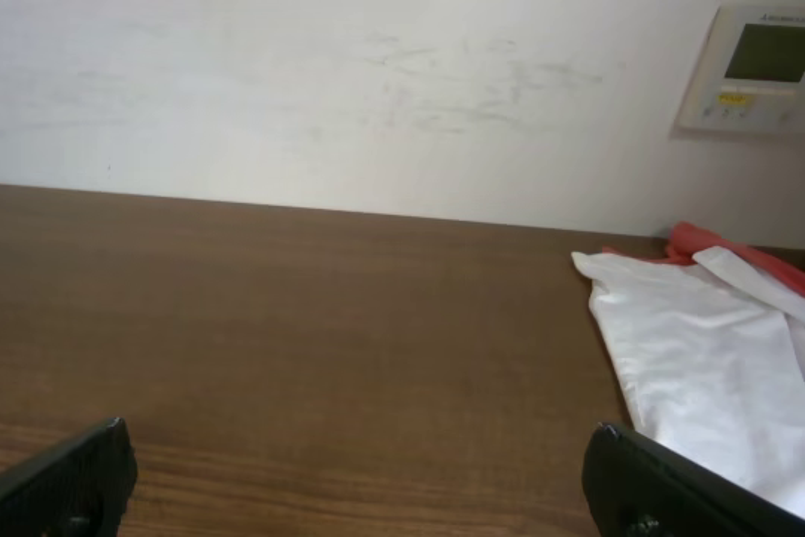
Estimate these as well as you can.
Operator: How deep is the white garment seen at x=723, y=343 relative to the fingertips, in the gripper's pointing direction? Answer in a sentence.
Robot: The forward offset of the white garment seen at x=723, y=343 from the gripper's fingertips along the tool axis is 10.7 in.
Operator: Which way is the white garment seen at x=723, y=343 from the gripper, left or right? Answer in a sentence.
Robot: In this image, the white garment seen at x=723, y=343 sits on the gripper's right.
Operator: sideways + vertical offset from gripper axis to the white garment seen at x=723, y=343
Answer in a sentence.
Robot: In the end effector's frame, pointing the fingers straight at the white garment seen at x=723, y=343 calls for a shift of 12.1 in right and 6.2 in down.
